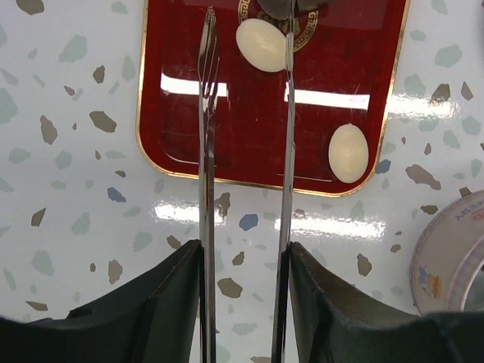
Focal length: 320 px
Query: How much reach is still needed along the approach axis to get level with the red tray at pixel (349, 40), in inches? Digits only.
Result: 5.8
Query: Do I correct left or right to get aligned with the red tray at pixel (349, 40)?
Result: right
